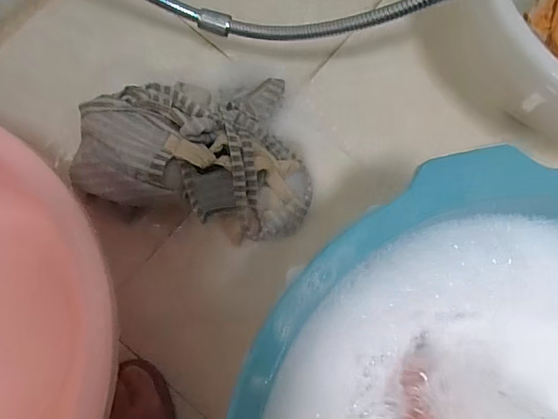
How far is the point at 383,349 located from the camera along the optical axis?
0.984 feet

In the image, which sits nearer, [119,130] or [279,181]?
[119,130]

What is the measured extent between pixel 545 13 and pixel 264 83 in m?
0.284

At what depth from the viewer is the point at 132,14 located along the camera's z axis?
506mm

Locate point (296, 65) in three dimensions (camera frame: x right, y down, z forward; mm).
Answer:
(20, -160, 509)

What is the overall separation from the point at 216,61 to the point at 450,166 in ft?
1.005

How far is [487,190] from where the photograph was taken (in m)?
0.299

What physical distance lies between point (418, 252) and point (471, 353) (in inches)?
2.85

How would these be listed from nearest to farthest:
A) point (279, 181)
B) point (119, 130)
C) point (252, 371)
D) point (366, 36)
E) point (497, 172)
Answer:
point (252, 371)
point (497, 172)
point (119, 130)
point (279, 181)
point (366, 36)

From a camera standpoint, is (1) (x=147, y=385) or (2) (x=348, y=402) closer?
(2) (x=348, y=402)

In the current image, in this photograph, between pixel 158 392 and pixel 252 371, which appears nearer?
pixel 252 371

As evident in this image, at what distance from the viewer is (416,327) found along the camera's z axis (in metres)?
0.305

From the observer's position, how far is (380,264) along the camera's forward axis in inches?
11.77

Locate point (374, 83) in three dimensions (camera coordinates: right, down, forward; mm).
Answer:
(107, -141, 513)

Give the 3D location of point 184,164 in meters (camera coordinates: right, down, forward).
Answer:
(-0.086, -0.041, 0.415)

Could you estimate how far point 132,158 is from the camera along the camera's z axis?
398mm

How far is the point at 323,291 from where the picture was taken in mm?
272

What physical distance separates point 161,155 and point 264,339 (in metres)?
0.204

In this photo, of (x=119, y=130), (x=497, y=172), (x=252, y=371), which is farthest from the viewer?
(x=119, y=130)

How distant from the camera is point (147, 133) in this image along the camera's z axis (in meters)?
0.414

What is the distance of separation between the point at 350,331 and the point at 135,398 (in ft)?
0.769

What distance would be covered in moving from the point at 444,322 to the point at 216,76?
13.38 inches

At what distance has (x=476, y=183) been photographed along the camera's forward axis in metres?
0.297
